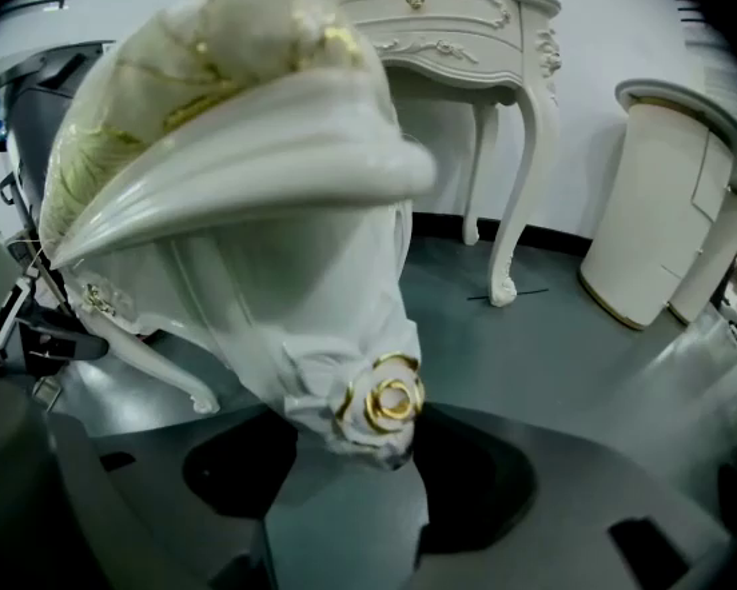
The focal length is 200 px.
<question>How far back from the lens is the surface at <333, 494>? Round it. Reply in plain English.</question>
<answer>From where the picture was taken, the surface at <333, 494> is about 0.26 meters away.</answer>
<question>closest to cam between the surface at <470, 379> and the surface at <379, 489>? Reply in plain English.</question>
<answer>In the depth comparison of the surface at <470, 379> and the surface at <379, 489>, the closer one is the surface at <379, 489>.</answer>
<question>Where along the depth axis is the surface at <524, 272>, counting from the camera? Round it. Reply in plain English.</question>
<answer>In this image, the depth of the surface at <524, 272> is roughly 0.65 meters.</answer>
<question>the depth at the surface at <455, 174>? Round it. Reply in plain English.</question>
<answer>In this image, the depth of the surface at <455, 174> is roughly 0.72 meters.</answer>
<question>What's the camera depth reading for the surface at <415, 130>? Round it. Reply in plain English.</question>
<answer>In this image, the depth of the surface at <415, 130> is roughly 0.64 meters.</answer>
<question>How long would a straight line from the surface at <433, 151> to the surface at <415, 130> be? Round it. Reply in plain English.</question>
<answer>Between the surface at <433, 151> and the surface at <415, 130>, the distance is 0.10 meters.</answer>
